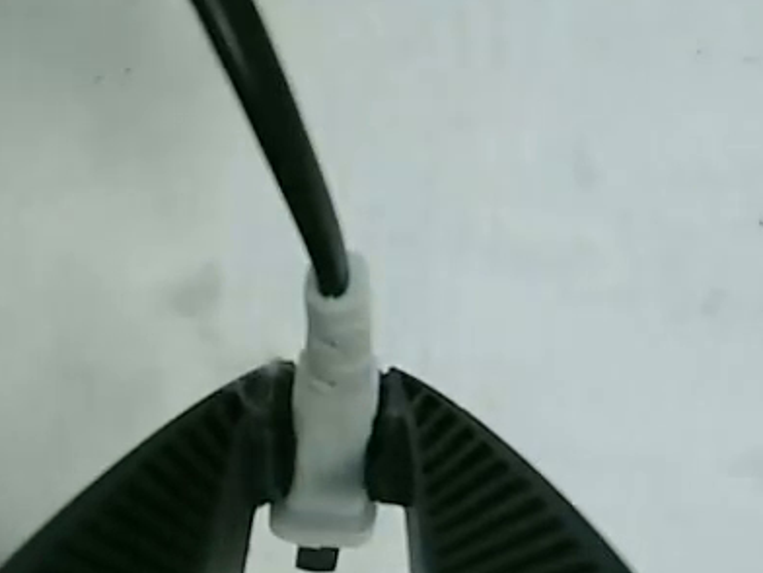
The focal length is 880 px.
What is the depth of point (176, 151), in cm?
18.7
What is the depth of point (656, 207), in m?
0.196
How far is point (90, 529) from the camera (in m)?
0.096
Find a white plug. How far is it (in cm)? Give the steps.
Location: (337, 342)
Edges: (293, 394), (376, 405)
Span in the image = √((376 - 293)² + (405 - 394)²) = 84 px
True span ≈ 1.2 cm
Depth = focal length · true span / span in the image = 880 · 1.2 / 84 = 12.6 cm
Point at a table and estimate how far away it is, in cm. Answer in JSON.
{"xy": [703, 112], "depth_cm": 18.9}
